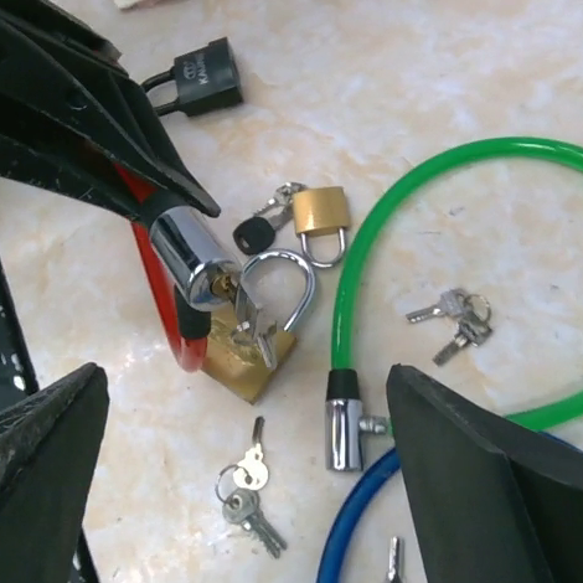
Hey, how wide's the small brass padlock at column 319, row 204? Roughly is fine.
My estimate is 4 centimeters.

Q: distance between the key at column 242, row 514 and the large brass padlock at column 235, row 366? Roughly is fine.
Looks like 9 centimeters.

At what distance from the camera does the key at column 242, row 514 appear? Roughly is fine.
Its depth is about 31 centimeters.

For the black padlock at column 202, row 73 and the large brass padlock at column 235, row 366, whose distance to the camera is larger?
The black padlock, by depth.

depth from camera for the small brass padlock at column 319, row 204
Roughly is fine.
37 centimeters or so.

